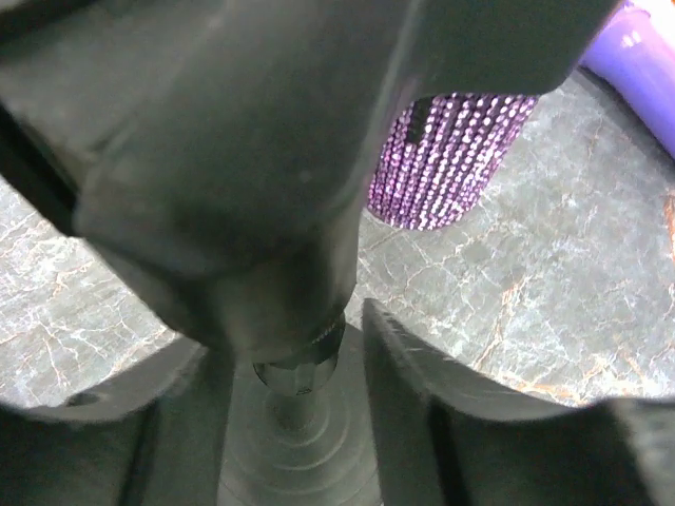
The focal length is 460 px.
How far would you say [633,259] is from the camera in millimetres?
288

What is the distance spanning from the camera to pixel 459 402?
0.073 m

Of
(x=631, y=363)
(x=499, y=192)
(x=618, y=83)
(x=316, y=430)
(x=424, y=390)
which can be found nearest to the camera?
(x=424, y=390)

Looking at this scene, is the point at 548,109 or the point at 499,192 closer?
the point at 499,192

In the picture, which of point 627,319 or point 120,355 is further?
point 627,319

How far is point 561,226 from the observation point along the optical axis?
0.296 meters

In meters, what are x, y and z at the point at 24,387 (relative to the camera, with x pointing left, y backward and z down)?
(0.162, -0.223, 0.070)

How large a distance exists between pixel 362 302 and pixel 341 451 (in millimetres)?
82

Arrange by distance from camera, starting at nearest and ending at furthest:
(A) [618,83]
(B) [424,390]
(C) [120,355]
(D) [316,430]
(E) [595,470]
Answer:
1. (E) [595,470]
2. (B) [424,390]
3. (D) [316,430]
4. (C) [120,355]
5. (A) [618,83]

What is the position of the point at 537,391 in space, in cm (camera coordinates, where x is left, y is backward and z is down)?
(-10.4, -24.4, 7.3)

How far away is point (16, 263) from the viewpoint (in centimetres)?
25.5

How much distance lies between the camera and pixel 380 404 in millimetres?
115

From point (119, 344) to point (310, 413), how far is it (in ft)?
0.362

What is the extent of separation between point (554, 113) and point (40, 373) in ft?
1.231

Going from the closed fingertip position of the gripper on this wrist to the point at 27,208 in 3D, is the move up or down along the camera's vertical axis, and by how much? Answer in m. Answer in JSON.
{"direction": "up", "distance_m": 0.047}

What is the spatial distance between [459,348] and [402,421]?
17.0 cm

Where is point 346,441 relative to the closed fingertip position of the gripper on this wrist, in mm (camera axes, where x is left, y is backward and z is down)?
(-16, -64, 69)

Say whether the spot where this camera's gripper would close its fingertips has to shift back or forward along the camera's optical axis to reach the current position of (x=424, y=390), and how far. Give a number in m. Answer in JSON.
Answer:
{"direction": "back", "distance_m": 0.069}

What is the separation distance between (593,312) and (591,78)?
0.662 ft

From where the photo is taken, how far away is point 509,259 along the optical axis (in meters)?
0.281

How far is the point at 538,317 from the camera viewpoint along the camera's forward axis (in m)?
0.265

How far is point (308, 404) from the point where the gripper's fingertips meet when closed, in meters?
0.088

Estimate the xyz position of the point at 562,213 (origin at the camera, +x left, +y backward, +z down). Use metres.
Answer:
(-0.143, -0.301, -0.025)

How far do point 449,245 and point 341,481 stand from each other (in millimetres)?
149

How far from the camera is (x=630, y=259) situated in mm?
288

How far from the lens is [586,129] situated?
339mm

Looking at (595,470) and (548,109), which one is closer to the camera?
(595,470)
